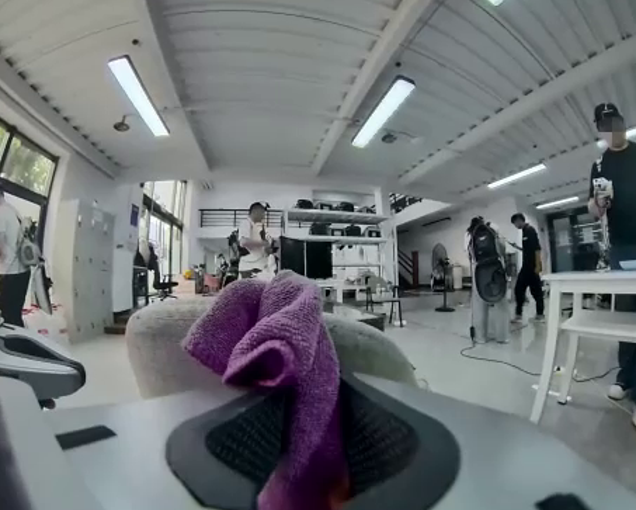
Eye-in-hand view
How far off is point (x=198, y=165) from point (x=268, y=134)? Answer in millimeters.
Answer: 1514 millimeters.
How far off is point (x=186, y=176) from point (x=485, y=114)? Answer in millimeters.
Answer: 4851 millimeters.
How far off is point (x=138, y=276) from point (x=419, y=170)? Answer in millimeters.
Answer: 6205 millimeters.
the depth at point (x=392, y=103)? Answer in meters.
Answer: 1.87 meters.
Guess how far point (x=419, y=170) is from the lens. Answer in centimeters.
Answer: 382 centimeters.
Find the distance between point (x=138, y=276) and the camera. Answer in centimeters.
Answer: 379 centimeters.
